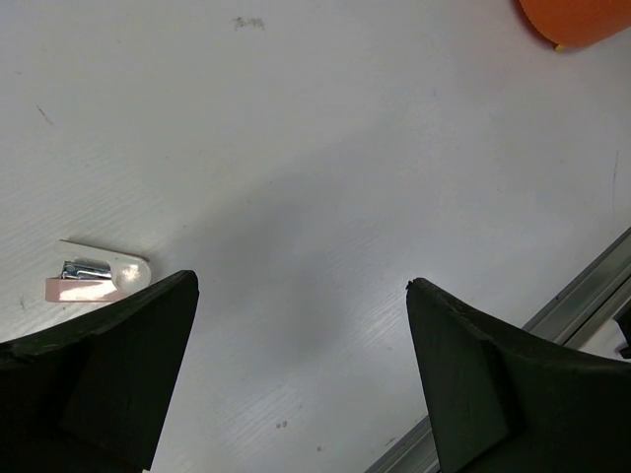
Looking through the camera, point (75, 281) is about 10.1 in away.
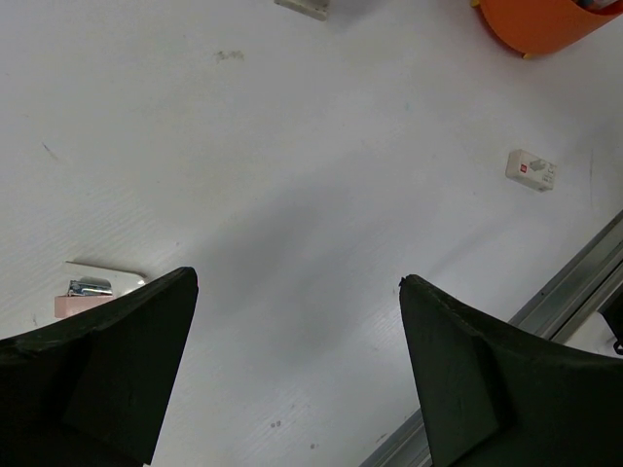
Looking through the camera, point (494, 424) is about 2.8 in away.
